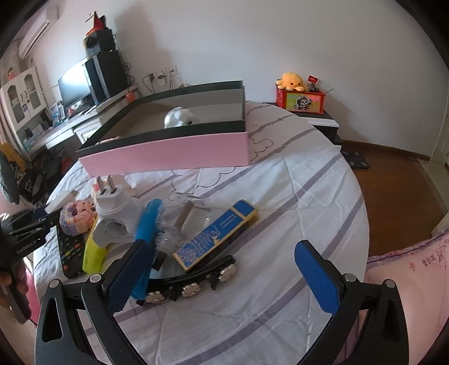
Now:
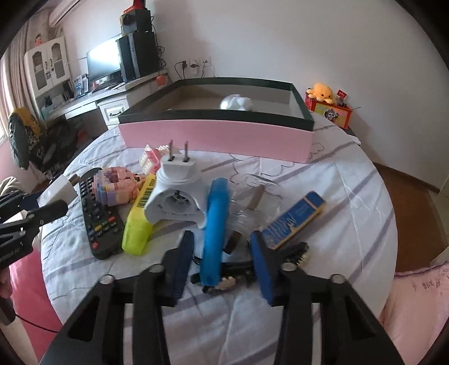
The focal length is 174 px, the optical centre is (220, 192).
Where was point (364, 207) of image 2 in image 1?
[317, 204]
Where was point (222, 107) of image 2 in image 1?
[165, 123]
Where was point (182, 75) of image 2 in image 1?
[151, 88]
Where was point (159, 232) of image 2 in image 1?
[110, 254]
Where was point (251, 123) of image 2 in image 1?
[181, 137]
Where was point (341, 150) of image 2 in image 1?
[294, 141]
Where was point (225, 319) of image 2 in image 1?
[157, 329]
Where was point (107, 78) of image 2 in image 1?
[80, 102]
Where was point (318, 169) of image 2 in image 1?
[262, 169]
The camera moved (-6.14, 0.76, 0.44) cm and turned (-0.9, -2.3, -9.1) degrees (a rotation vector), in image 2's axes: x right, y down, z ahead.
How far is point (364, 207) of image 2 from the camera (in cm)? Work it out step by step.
In image 1: (317, 204)
Lens distortion: too large to triangulate
Estimated depth ≈ 14.3 cm
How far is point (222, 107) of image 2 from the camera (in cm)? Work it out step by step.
In image 1: (165, 123)
Lens distortion: too large to triangulate
Estimated depth ≈ 25.6 cm
